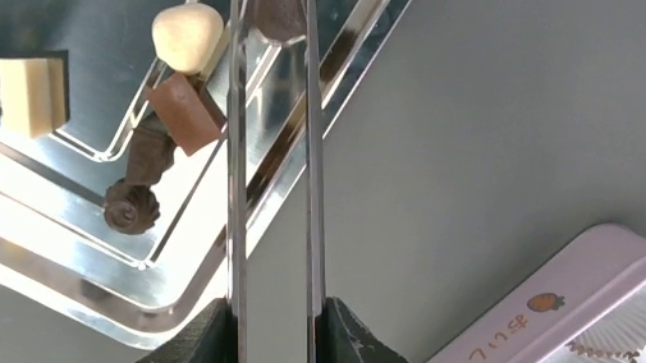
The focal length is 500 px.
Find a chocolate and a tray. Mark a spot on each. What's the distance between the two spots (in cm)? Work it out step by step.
Chocolate: at (131, 205), depth ≈ 25.1 cm
Tray: at (5, 205), depth ≈ 26.7 cm
Difference across the image ≈ 7.3 cm
Depth difference = 26.7 - 25.1 = 1.6 cm
Distance = sqrt(difference across the image^2 + depth difference^2) = sqrt(7.3^2 + 1.6^2) = 7.5 cm
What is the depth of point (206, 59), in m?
0.24
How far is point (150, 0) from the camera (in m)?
0.24
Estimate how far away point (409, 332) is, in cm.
30.0
